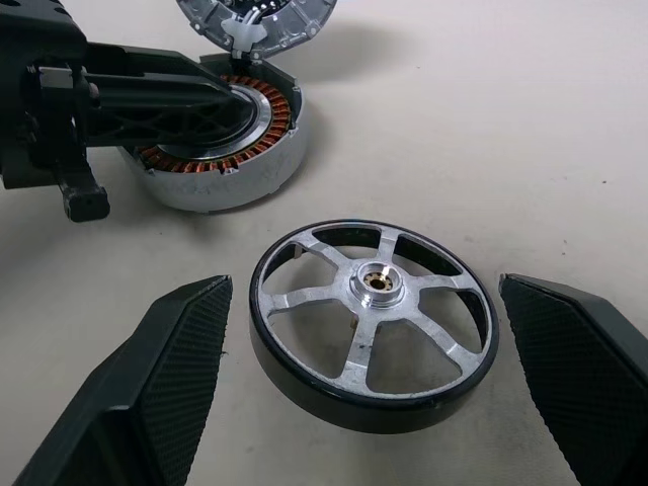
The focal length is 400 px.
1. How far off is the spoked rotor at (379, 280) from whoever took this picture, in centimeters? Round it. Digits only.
14
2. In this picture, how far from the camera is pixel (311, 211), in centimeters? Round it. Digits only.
18
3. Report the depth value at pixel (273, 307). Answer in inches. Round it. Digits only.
5
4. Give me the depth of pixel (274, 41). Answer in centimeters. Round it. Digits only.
21
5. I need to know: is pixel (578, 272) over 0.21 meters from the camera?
no
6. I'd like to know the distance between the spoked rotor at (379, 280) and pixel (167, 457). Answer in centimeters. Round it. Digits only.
9
